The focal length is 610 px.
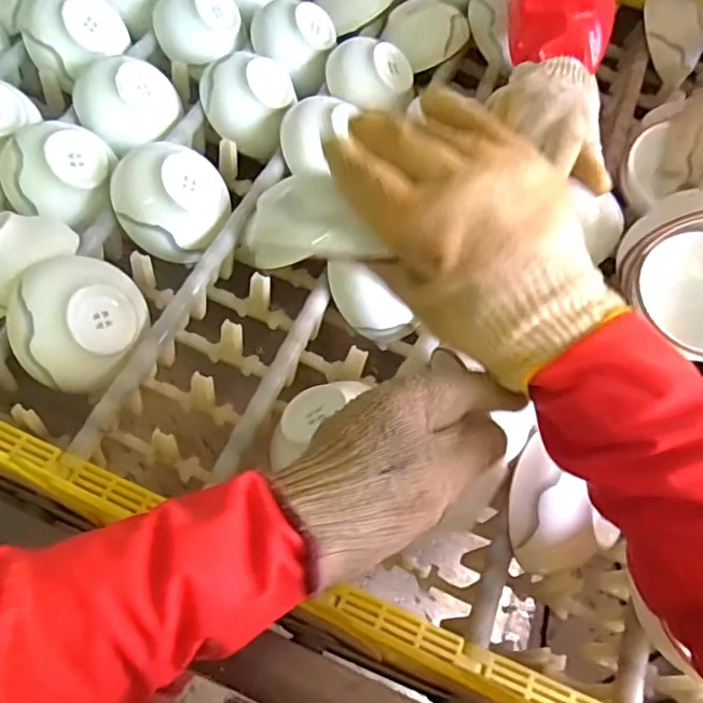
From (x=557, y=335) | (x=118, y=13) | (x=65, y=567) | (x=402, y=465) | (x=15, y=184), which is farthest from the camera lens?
(x=118, y=13)

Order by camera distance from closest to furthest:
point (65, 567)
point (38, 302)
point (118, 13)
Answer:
point (65, 567)
point (38, 302)
point (118, 13)

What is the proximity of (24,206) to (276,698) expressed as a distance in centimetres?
45.5

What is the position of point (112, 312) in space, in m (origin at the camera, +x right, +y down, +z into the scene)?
(-0.186, -0.029, 0.464)

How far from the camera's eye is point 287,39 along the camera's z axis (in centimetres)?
66.9

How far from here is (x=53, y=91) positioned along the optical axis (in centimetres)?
63.7

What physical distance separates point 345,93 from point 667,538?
537 mm

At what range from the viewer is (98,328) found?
1.491ft

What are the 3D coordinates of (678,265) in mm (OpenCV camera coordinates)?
(275, -70, 536)

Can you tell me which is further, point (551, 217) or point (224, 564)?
point (551, 217)

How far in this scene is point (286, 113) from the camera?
0.624 meters

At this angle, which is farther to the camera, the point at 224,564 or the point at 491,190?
the point at 491,190

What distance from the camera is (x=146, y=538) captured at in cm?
26.4

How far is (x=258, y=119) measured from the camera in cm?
61.7

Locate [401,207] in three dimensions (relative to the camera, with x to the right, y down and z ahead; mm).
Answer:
(25, -74, 325)

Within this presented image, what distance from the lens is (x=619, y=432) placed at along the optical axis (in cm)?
29.8

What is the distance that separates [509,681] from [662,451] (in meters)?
0.196

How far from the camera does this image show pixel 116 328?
1.521 feet

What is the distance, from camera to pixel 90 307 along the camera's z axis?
1.480ft

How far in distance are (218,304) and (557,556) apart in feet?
1.161

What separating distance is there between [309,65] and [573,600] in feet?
1.913

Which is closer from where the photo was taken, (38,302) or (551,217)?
(551,217)

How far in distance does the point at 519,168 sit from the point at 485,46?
1.632ft
